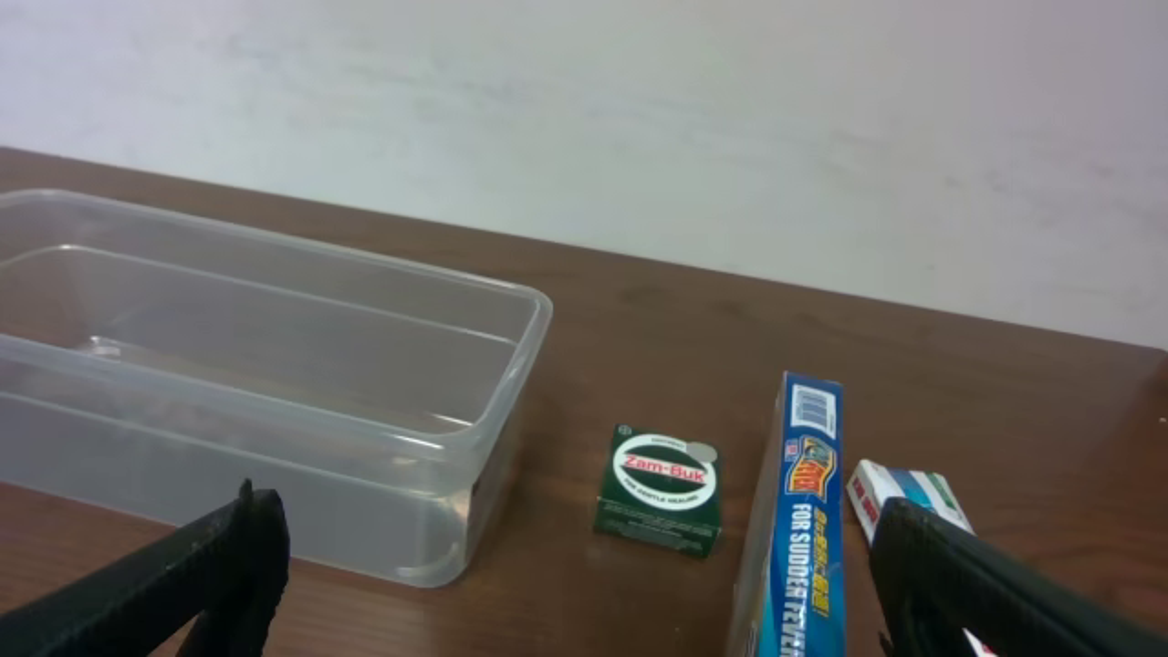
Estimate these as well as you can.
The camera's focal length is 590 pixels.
For my lab report, what is the width of the small green box?
(A) 10.7 inches
(B) 1.1 inches
(C) 2.4 inches
(D) 5.0 inches
-> (C)
depth from camera for the small green box
(A) 11.8 inches
(B) 4.3 inches
(C) 19.5 inches
(D) 7.1 inches
-> (A)
